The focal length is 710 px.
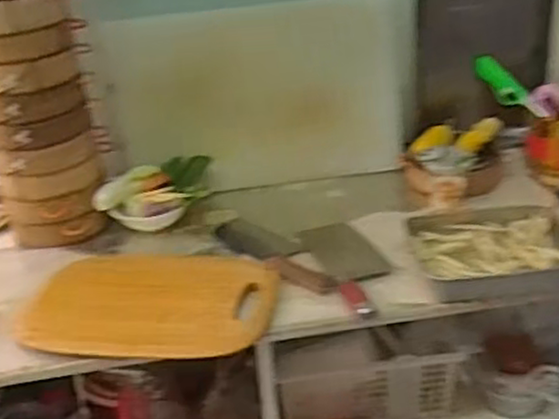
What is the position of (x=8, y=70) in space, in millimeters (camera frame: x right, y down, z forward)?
(-403, -207, 1069)

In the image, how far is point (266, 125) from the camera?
1270 mm

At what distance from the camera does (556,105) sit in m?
1.212

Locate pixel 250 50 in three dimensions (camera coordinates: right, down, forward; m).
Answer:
(-0.050, -0.273, 1.223)

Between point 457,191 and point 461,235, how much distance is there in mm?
126

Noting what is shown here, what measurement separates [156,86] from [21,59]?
0.237m

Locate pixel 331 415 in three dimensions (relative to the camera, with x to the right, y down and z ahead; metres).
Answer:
(0.086, 0.340, 1.167)

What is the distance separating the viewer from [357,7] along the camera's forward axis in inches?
47.20

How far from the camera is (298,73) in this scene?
1234mm

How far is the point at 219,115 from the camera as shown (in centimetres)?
126.6

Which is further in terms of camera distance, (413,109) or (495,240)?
(413,109)

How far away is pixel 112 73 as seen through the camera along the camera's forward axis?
1204 millimetres

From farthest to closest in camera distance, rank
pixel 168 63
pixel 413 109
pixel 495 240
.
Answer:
pixel 413 109
pixel 168 63
pixel 495 240

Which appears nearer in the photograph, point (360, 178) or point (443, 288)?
point (443, 288)

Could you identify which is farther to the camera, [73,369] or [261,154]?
[261,154]

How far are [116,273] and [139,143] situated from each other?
1.001ft

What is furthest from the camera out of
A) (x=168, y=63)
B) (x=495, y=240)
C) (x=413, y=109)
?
(x=413, y=109)

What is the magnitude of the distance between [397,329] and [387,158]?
0.304 meters

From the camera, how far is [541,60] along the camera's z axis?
4.519 ft

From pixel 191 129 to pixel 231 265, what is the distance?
0.325m

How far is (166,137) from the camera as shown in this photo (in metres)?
1.266

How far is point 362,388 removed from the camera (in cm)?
116.9

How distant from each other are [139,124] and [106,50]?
137 millimetres
